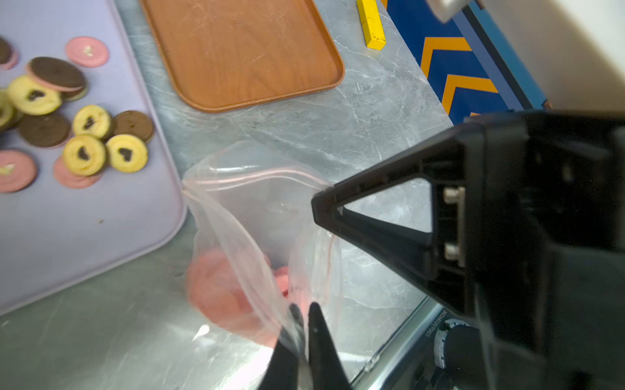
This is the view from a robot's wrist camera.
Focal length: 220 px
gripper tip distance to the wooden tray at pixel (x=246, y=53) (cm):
28.2
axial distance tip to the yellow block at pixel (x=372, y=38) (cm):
35.1
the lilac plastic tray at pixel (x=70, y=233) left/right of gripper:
left
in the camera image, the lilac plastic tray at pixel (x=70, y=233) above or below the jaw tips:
above
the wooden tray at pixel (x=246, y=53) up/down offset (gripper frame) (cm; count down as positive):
-10.8
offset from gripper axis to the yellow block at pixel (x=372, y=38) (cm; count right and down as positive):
[+10.6, -13.5]
